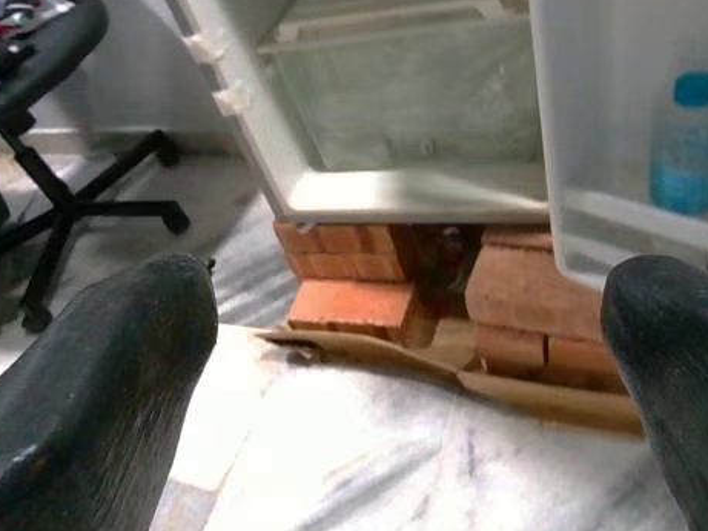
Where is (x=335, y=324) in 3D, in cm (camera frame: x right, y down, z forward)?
(-2.9, 9.6, 101.1)

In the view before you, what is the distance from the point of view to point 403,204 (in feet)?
2.91

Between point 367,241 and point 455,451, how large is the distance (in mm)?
337

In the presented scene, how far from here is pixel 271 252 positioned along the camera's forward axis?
1.27 meters

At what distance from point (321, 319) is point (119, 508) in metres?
0.95

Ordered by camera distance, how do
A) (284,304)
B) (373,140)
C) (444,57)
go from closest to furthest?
(444,57)
(373,140)
(284,304)

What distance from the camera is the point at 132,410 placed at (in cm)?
7.3

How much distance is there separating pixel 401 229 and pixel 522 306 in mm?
252

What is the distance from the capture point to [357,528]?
33.35 inches

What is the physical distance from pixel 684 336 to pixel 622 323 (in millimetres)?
16

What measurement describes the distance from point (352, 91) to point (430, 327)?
0.40 meters

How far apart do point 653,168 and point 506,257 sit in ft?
1.02

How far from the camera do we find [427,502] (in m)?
0.84

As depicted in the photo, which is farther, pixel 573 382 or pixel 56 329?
pixel 573 382

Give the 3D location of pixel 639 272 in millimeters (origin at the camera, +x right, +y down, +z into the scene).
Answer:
(43, 1, 91)

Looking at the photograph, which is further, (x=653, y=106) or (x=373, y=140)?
(x=373, y=140)

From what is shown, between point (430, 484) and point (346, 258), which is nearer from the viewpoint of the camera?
point (430, 484)

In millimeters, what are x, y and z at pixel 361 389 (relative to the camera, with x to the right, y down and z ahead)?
(12, 196, 987)

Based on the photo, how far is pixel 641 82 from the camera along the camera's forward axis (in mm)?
524

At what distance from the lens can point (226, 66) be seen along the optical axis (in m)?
0.80

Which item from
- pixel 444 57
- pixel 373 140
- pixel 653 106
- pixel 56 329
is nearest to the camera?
pixel 56 329

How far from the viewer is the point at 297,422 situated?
0.98 m

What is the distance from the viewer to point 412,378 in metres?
0.97
